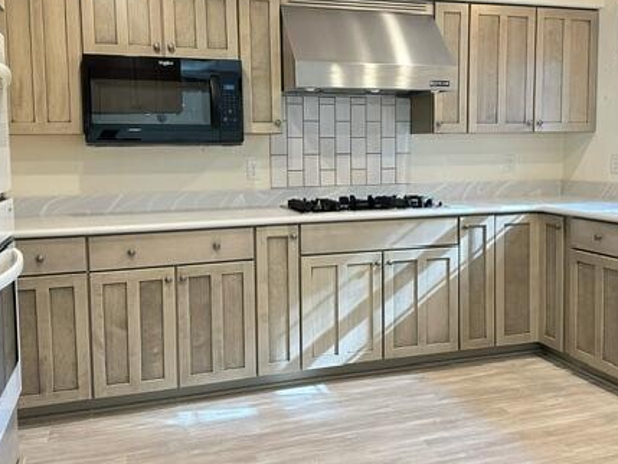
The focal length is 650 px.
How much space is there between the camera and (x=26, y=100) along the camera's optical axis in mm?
3163

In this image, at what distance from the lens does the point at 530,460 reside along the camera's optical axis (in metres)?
2.54

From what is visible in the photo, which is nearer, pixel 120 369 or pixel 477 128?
pixel 120 369

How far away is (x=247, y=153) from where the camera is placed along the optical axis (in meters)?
3.74

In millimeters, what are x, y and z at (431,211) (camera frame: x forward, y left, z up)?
(3462, -664, 114)

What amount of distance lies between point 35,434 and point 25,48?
1.77 metres

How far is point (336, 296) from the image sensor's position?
11.1 ft

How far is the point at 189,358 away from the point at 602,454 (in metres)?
1.88

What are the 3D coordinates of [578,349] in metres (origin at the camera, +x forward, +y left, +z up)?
(3.45, -1.46, -0.63)

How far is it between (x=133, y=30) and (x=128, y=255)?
1136 mm

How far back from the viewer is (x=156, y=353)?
316cm

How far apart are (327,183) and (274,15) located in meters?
1.04

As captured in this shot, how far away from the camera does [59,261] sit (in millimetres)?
2972

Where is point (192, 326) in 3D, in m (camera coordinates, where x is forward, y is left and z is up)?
(3.20, 0.56, -0.45)

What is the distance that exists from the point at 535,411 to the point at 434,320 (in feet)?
2.47

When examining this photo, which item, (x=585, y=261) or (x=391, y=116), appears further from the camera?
(x=391, y=116)

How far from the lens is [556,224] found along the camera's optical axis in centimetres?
354

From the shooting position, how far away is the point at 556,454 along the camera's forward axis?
2.58 meters

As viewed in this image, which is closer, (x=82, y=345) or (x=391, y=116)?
(x=82, y=345)

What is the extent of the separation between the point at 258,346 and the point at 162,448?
2.34 feet

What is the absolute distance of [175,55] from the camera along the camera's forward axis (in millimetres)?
3304
